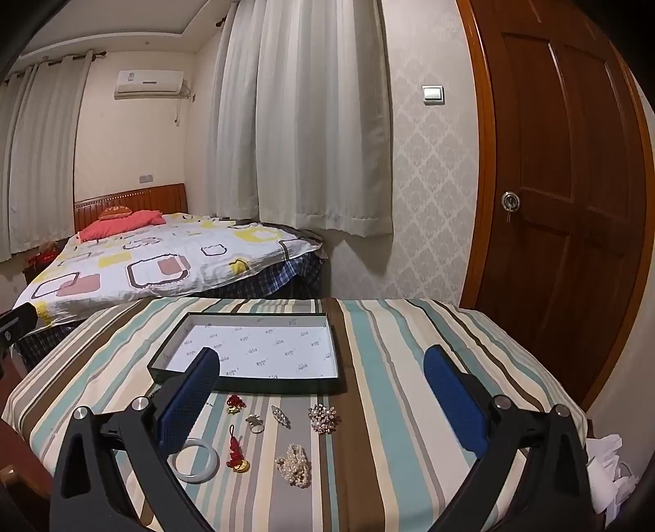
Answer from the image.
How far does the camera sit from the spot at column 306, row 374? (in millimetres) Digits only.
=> 414
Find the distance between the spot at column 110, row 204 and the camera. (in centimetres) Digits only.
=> 187
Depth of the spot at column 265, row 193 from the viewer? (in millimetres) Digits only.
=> 1401
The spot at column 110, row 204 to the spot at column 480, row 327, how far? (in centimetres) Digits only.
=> 308
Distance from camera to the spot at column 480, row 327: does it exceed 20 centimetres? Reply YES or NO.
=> YES
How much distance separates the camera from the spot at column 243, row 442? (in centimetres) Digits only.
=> 27
